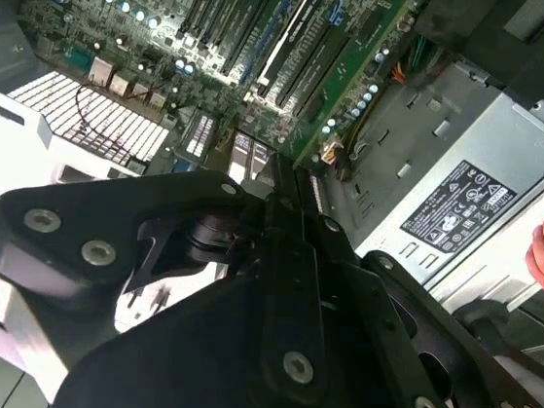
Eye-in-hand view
pixel 346,45 to pixel 263,406 depth separation ... 28.2 centimetres.
direct distance pixel 346,45–pixel 449,214 ... 17.5 centimetres.
further back: pixel 463,339 or pixel 152,299 ... Pixel 152,299.
Euclidean pixel 152,299–pixel 155,357 ... 51.5 centimetres.
pixel 449,214 depth ... 27.4 centimetres.
closer one (pixel 155,357, pixel 171,16) ... Pixel 155,357.
